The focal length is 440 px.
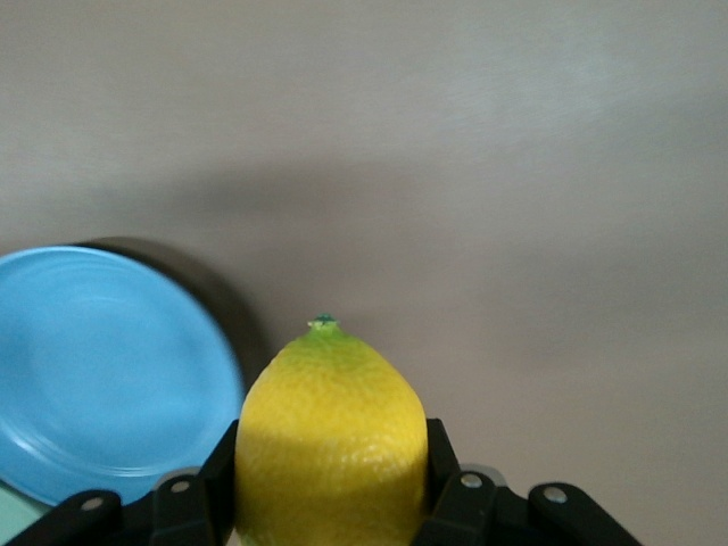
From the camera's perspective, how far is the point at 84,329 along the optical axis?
0.294m

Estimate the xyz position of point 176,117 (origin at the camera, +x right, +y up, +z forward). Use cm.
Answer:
(-11.4, 9.5, 26.3)

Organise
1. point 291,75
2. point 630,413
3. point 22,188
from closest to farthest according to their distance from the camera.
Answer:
point 291,75, point 22,188, point 630,413

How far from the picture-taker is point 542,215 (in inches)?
10.81

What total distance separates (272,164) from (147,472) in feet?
0.781

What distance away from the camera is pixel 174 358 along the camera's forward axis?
0.972ft

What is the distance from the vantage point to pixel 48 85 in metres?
0.260

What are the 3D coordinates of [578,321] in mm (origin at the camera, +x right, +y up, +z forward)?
(142, -31, 293)

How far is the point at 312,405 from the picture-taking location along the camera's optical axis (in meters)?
0.124

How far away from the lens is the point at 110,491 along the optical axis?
10.9 centimetres

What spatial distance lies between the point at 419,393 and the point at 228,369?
0.131 metres

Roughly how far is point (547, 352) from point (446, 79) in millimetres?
189

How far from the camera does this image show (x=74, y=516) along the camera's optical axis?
0.323 feet

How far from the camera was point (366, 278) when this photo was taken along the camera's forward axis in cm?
28.9

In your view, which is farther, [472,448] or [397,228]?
[472,448]

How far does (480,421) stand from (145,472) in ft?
0.805

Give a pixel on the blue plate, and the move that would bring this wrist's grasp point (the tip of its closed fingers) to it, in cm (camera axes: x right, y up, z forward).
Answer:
(102, 369), offset (-17.1, -0.5, 13.7)

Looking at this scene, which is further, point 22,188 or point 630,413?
point 630,413
